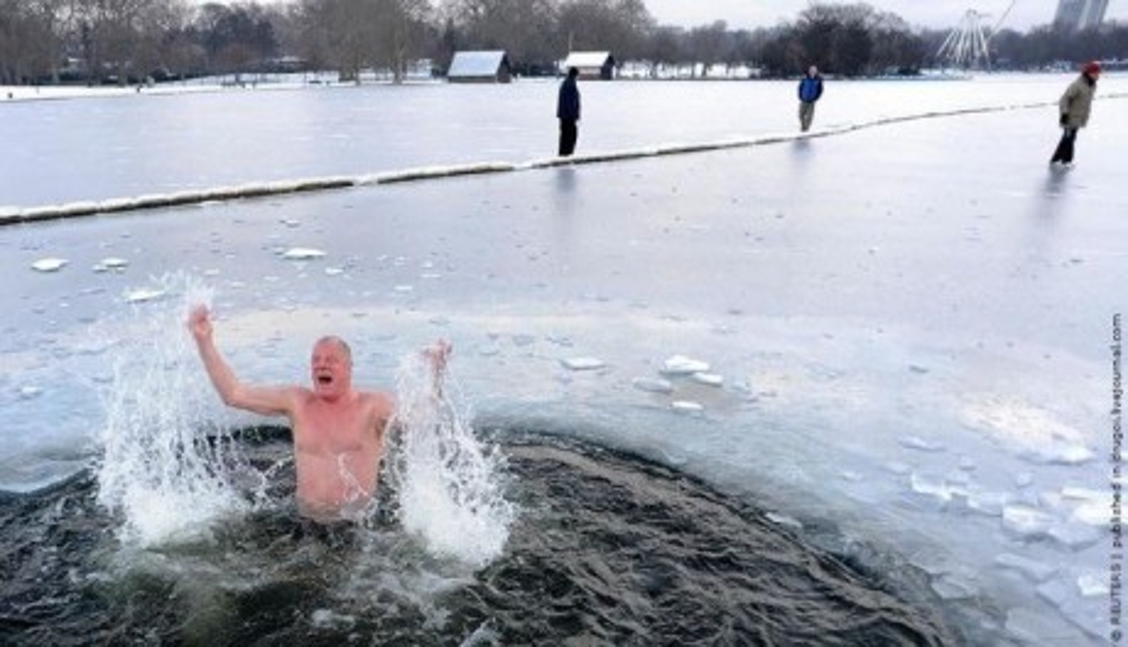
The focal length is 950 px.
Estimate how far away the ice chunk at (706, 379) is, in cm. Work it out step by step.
Opposite edges: (690, 375), (723, 382)
Real size ≈ 19.0 cm
Size in the image = √((723 − 690)² + (382 − 375)²) = 34 px
Distance = focal length × real size / size in the image = 950 × 19.0 / 34 = 530.9 cm
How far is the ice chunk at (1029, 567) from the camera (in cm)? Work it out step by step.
Opposite edges: (998, 555), (1051, 575)
Real size ≈ 20.4 cm
Size in the image = √((1051 − 998)² + (575 − 555)²) = 57 px
Distance = focal length × real size / size in the image = 950 × 20.4 / 57 = 340.0 cm
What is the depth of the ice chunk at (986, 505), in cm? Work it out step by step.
Opposite edges: (965, 500), (1006, 504)
Real size ≈ 16.6 cm
Size in the image = √((1006 − 965)² + (504 − 500)²) = 41 px
Distance = focal length × real size / size in the image = 950 × 16.6 / 41 = 384.6 cm
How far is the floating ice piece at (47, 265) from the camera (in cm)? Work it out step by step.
Opposite edges: (31, 265), (66, 263)
Real size ≈ 29.8 cm
Size in the image = √((66 − 31)² + (265 − 263)²) = 35 px
Distance = focal length × real size / size in the image = 950 × 29.8 / 35 = 808.9 cm
